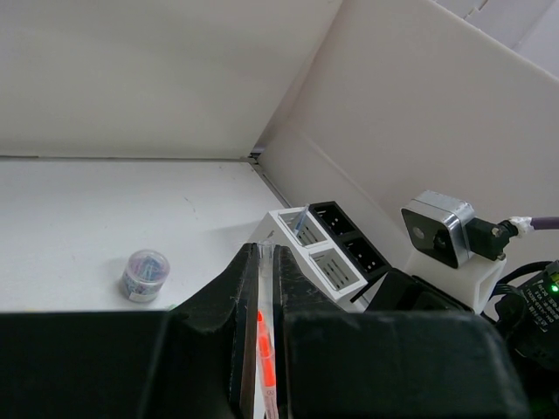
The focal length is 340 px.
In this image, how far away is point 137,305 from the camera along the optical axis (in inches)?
19.22

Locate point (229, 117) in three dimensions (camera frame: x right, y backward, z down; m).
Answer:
(-0.124, -0.805, -0.229)

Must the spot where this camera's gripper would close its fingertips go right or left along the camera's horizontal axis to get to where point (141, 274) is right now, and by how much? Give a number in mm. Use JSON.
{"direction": "left", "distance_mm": 190}

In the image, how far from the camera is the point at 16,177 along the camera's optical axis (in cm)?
53.1

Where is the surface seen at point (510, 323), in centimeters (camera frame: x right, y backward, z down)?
(15.6, -23.1, 7.5)

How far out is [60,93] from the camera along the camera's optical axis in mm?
541

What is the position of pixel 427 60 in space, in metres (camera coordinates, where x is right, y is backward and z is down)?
(0.292, -0.679, -0.308)

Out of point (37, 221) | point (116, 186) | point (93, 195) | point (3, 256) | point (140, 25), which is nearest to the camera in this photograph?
point (3, 256)

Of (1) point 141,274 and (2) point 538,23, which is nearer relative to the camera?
(1) point 141,274

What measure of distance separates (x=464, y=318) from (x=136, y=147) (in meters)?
0.76

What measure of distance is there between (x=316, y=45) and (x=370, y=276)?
0.55m

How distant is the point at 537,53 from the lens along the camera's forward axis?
57.94 inches

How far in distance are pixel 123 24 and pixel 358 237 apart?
0.55 m

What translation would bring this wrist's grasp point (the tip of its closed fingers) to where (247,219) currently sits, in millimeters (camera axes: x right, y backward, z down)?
(-71, -613, -5)

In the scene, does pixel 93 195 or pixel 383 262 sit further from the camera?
pixel 383 262

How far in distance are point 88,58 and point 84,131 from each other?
5.51 inches

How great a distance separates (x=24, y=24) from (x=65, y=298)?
0.37 m

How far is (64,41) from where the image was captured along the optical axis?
0.49m

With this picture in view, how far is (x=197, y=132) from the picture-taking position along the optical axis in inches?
30.80

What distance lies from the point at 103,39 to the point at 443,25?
60.3 cm

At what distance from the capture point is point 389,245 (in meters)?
0.80

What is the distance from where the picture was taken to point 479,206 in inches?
26.20

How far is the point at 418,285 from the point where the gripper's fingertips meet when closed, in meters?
0.12

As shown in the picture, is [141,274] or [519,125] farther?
[519,125]

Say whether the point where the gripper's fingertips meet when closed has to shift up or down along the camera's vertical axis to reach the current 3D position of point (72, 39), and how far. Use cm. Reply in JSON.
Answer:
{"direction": "up", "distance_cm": 27.2}

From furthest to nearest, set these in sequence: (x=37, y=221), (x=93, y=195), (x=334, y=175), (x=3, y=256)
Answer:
(x=334, y=175)
(x=93, y=195)
(x=37, y=221)
(x=3, y=256)

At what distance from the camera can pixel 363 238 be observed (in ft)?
2.28
